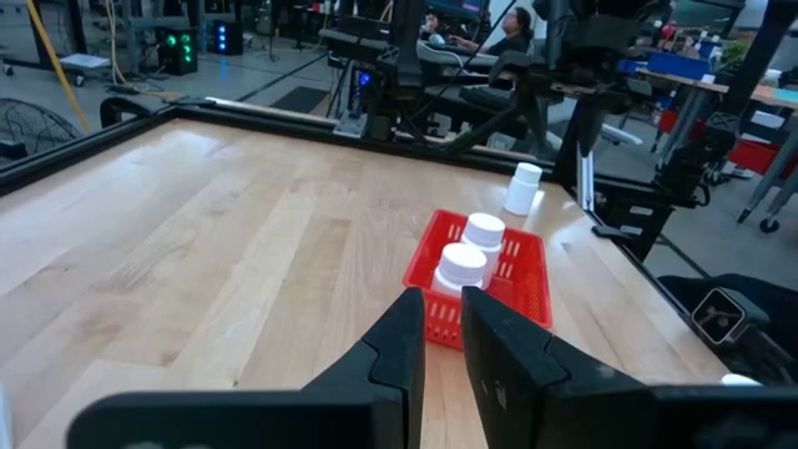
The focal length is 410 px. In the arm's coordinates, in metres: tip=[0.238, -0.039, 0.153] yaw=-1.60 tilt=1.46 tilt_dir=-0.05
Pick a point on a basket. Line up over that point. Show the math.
Basket: at (519, 284)
Where the gripper would land: below the picture
Offset right in the picture ~ 0.134 m
Offset up in the picture ~ 0.241 m
Picture right, in the arm's axes = (cos(yaw), sin(yaw)) = (cos(-1.60), sin(-1.60)) = (-0.029, -1.000)
Picture up, in the arm's axes = (-sin(yaw), cos(yaw)) = (1.000, -0.029)
Move = offset right * picture right + offset up * picture up = 0.134 * (-0.029, -1.000) + 0.241 * (1.000, -0.029) = (0.237, -0.141) m
Goal = tip + move = (0.238, -0.039) + (0.237, -0.141) = (0.475, -0.180) m
Distance to move = sqrt(0.237**2 + (-0.141)**2) = 0.276 m
Lined up before the move (within 0.02 m)? 0.276 >= 0.02, so no
